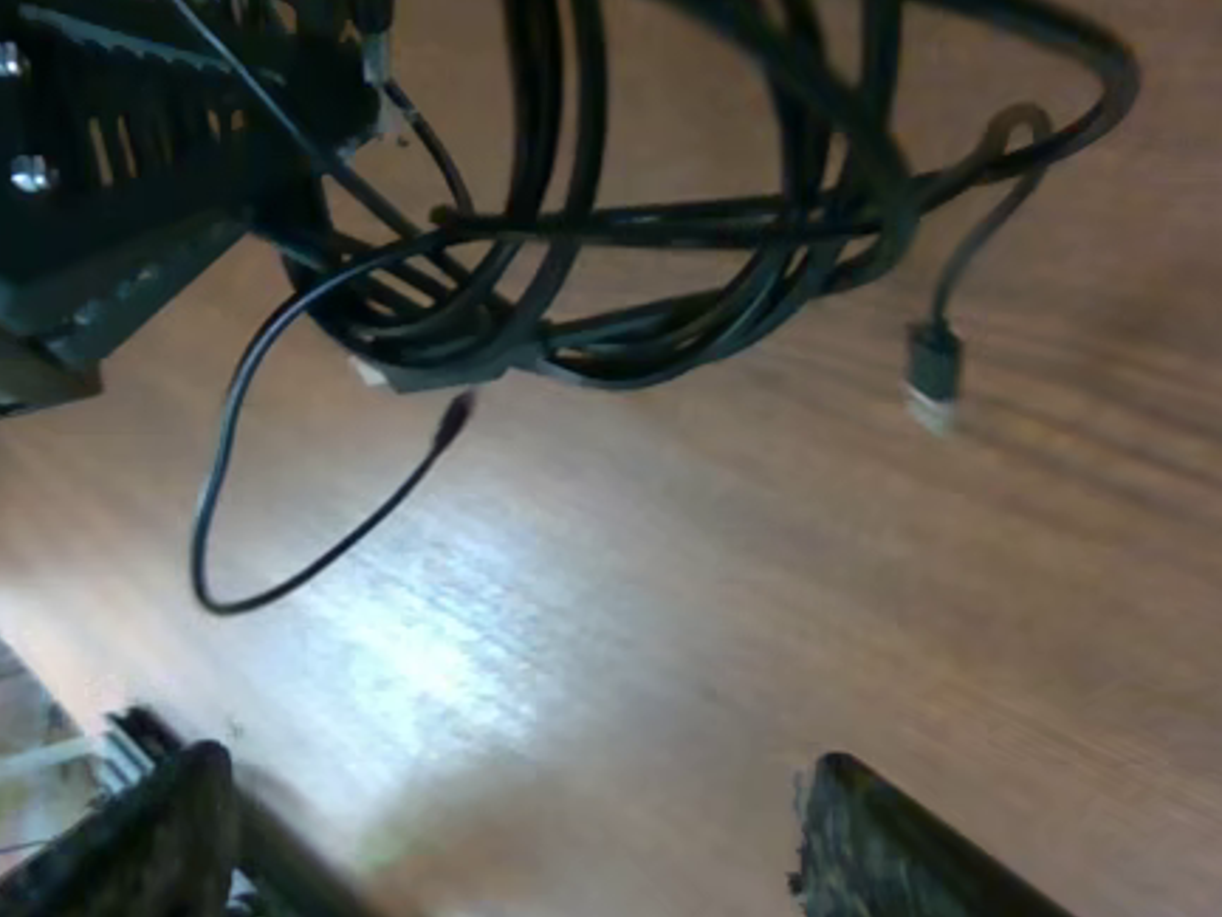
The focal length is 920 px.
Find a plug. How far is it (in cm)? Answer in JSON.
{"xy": [935, 345], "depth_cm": 26.3}
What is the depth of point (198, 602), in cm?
51.8
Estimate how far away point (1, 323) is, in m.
0.150
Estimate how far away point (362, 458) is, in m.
0.432
